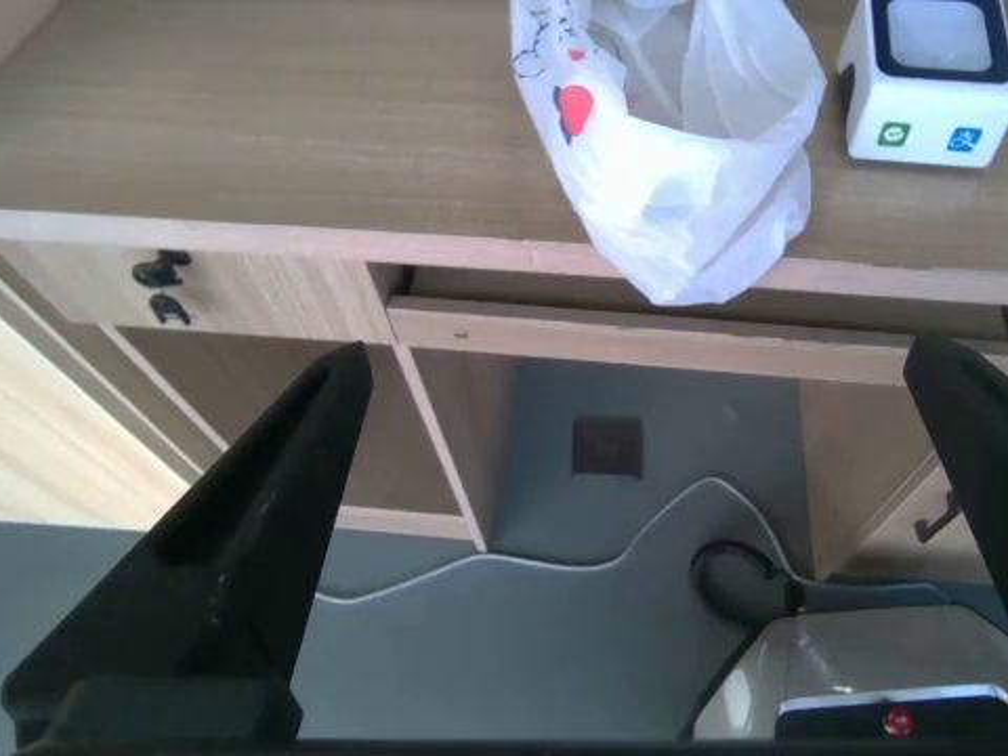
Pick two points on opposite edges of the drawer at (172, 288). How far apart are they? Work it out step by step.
True span ≈ 29.4 cm
Opposite edges: (26, 279), (380, 302)
Span in the image = √((380 - 26)² + (302 - 279)²) = 355 px
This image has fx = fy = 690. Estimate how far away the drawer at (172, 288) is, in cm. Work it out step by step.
Distance from the camera = focal length × true span / span in the image = 690 × 29.4 / 355 = 57.1 cm
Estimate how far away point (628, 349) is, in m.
0.576
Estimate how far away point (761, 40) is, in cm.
49.6
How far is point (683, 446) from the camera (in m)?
1.175
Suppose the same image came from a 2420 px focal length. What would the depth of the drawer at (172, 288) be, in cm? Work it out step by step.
Distance from the camera = focal length × true span / span in the image = 2420 × 29.4 / 355 = 200.4 cm
